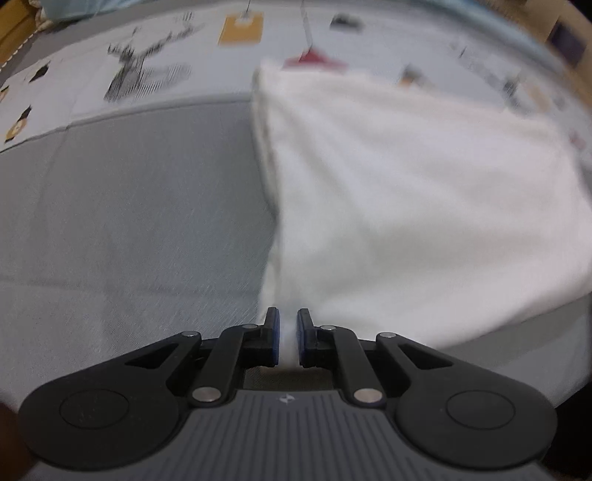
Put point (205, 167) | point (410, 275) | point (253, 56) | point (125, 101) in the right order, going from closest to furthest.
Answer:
1. point (410, 275)
2. point (205, 167)
3. point (125, 101)
4. point (253, 56)

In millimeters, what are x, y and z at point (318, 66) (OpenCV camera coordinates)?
(35, -224, 286)

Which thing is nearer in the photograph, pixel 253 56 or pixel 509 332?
pixel 509 332

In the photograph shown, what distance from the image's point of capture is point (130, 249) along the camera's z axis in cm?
19.5

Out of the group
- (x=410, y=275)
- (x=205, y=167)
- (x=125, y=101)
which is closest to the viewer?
(x=410, y=275)

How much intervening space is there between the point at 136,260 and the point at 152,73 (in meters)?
0.257

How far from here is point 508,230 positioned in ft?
0.625

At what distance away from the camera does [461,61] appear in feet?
1.127

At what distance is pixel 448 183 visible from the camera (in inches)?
7.93

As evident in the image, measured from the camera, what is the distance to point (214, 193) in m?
0.215

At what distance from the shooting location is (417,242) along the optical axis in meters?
0.183

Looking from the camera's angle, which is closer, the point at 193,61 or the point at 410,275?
the point at 410,275

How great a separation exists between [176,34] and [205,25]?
0.049 meters

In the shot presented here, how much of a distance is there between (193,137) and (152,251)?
4.54 inches

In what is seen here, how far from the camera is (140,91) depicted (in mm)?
259

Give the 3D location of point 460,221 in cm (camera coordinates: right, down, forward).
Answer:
(13.6, -2.2, 18.9)

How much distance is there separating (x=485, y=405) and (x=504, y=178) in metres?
0.259

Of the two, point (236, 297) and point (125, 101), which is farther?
point (125, 101)

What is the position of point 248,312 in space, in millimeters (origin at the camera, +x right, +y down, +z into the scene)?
(-28, 44, 185)

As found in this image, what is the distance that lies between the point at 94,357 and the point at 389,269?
0.232 meters

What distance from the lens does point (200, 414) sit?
52mm

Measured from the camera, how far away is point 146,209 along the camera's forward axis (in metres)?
0.207

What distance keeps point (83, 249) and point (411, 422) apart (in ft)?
0.833
